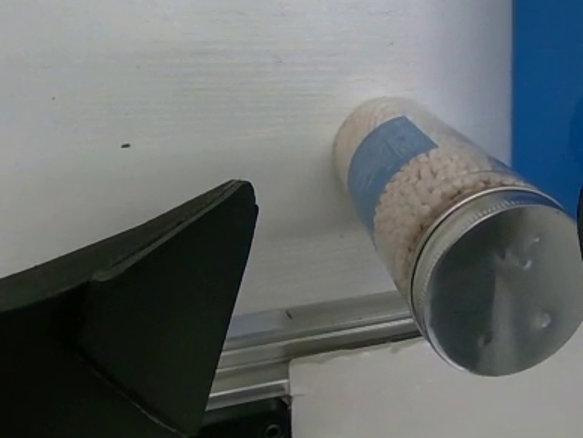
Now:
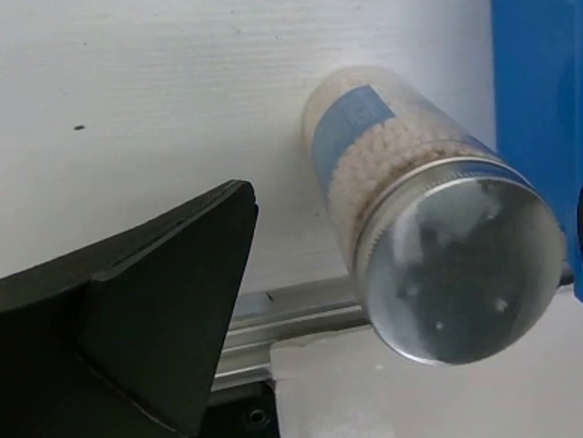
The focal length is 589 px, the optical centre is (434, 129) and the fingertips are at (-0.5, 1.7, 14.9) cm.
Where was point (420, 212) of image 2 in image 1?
[474, 237]
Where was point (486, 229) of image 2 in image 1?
[530, 252]
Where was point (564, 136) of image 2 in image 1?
[582, 169]
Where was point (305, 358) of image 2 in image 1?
[323, 374]
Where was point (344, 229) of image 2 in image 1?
[396, 251]
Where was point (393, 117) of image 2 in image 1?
[436, 147]
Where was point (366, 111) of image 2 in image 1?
[408, 141]
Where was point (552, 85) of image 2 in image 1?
[567, 122]
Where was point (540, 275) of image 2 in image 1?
[575, 294]
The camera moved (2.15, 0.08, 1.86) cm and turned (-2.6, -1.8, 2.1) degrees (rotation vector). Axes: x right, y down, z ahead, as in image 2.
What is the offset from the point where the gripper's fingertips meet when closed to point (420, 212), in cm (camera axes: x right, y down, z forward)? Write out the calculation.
Match in image 1: (474, 237)
Lens distortion: small
Corrected for the turn = (474, 237) rotated by (2.6, 1.8, -2.1) degrees = (496, 208)
Disparity in x = 496 - 420 = 76 px
Pixels from centre = 496 - 434 = 62 px
Depth = (focal length · move right - pixels from centre · move ahead) / disparity = (589 · 2.15 - 62 · 1.86) / 76 = (1266.35 - 115.32) / 76 = 1151.03 / 76 = 15.1 cm
Right of the camera = (x - centre x) · depth / focal length = (420 - 434) · 15.1 / 589 = -0.4 cm
Down from the camera = (y - centre y) · depth / focal length = (212 - 129) · 15.1 / 589 = 2.1 cm
Offset = (right, down, depth) - fingertips = (-0.4, 2.1, 15.1) - (-0.5, 1.7, 14.9) = (0.1, 0.4, 0.2) cm
Would the fingertips close on that exact spot? yes
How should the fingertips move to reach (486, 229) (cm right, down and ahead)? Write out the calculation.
Match in image 1: (530, 252)
Lens distortion: small
Corrected for the turn = (530, 252) rotated by (2.6, 1.8, -2.1) degrees = (552, 221)
Disparity in x = 552 - 486 = 66 px
Pixels from centre = 552 - 434 = 118 px
Depth = (focal length · move right - pixels from centre · move ahead) / disparity = (589 · 2.15 - 118 · 1.86) / 66 = (1266.35 - 219.48) / 66 = 1046.87 / 66 = 15.9 cm
Right of the camera = (x - centre x) · depth / focal length = (486 - 434) · 15.9 / 589 = 1.4 cm
Down from the camera = (y - centre y) · depth / focal length = (229 - 129) · 15.9 / 589 = 2.7 cm
Offset = (right, down, depth) - fingertips = (1.4, 2.7, 15.9) - (-0.5, 1.7, 14.9) = (1.9, 1.0, 1.0) cm
Would the fingertips close on that exact spot? maybe
